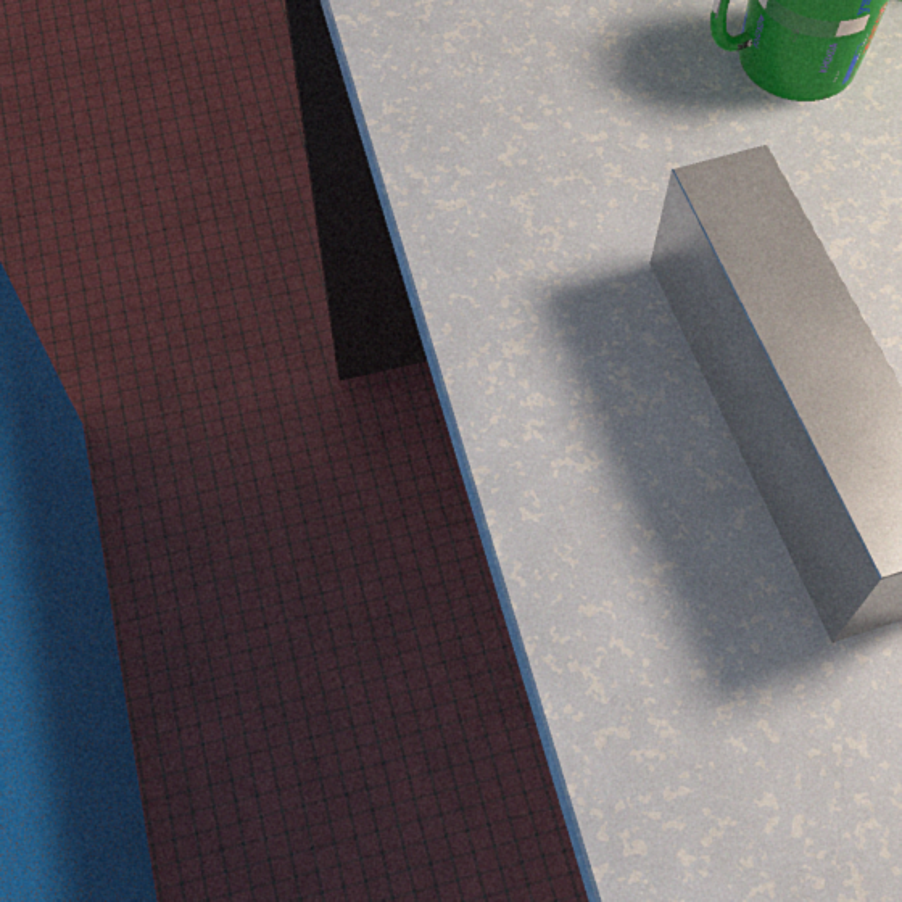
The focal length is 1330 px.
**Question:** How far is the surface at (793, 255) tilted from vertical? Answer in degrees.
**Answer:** 90

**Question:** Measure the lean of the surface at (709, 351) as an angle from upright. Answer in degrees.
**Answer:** 0

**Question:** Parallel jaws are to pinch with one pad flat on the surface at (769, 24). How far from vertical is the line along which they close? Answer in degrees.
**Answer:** 88

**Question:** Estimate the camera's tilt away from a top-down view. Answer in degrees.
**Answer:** 27

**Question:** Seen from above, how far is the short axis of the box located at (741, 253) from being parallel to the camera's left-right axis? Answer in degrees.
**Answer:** 19

